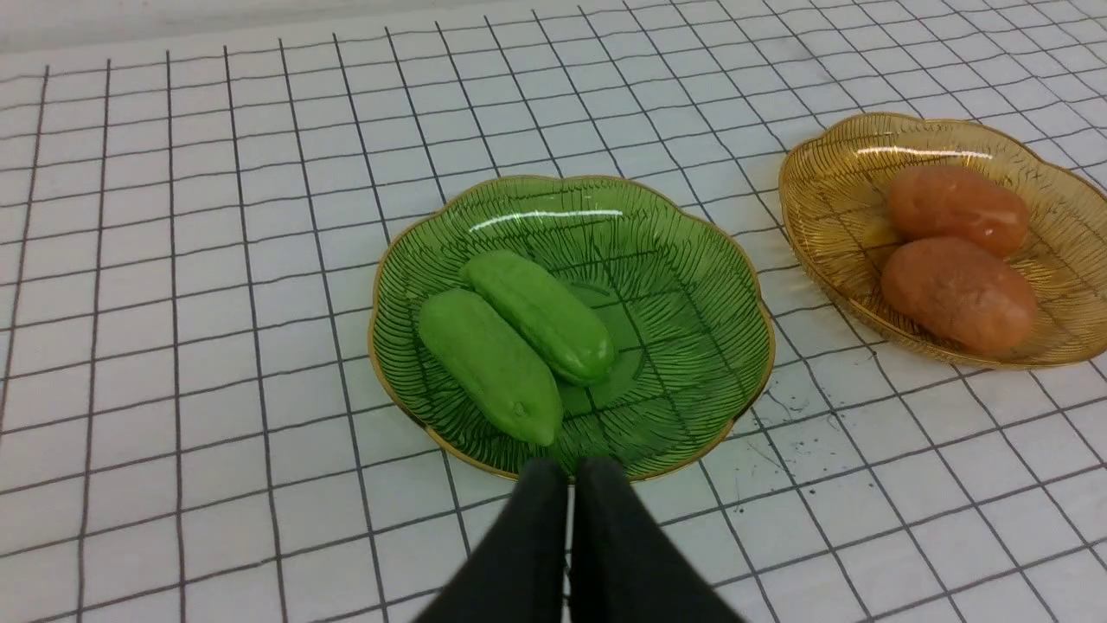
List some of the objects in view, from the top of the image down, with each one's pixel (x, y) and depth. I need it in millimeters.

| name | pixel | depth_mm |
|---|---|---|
| amber glass plate | [833, 185] | 613 |
| brown potato | [924, 201] | 554 |
| brown potato | [952, 287] | 498 |
| green plate | [680, 301] | 539 |
| green cucumber | [571, 338] | 461 |
| green cucumber | [509, 383] | 439 |

